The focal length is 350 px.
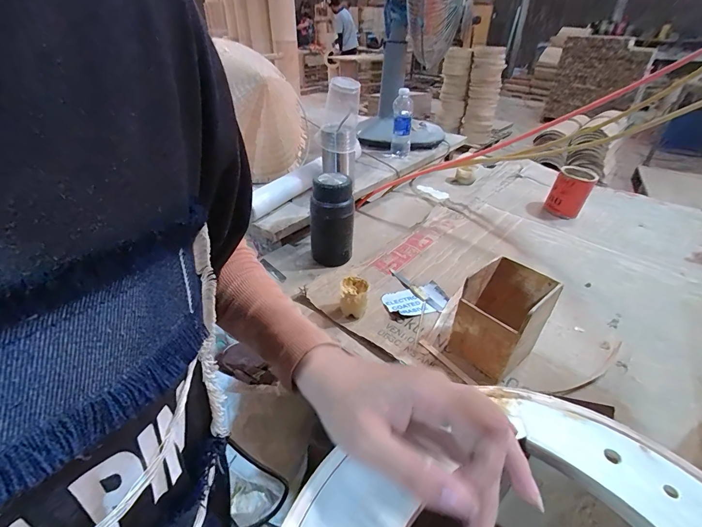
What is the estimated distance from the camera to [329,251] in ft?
2.541

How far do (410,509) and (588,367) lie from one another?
1.792 ft

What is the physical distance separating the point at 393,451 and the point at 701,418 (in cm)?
61.7

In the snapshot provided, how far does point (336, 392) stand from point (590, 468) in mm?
173

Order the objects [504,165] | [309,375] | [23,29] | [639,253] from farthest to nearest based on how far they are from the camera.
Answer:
[504,165], [639,253], [309,375], [23,29]

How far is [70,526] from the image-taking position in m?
0.133

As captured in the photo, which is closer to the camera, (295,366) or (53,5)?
(53,5)

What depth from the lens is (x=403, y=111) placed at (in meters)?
1.194

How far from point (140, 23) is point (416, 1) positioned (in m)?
1.238

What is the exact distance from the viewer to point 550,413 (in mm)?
259

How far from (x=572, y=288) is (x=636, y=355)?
7.42 inches

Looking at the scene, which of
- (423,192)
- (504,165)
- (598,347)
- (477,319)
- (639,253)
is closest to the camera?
(477,319)

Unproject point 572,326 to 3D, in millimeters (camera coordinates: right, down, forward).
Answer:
(421, 119, 659)

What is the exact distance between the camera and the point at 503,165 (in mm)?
1346

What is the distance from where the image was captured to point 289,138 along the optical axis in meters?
1.069

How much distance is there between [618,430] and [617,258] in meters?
0.779

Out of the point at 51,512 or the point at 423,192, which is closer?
the point at 51,512

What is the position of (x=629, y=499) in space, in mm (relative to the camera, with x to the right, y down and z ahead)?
(170, 144, 213)

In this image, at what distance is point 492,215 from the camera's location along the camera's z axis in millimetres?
1039

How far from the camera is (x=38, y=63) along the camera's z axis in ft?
0.388

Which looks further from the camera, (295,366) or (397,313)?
(397,313)

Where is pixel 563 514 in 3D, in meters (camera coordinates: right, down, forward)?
(0.197, 0.232, 0.321)

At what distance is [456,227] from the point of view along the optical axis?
950 millimetres
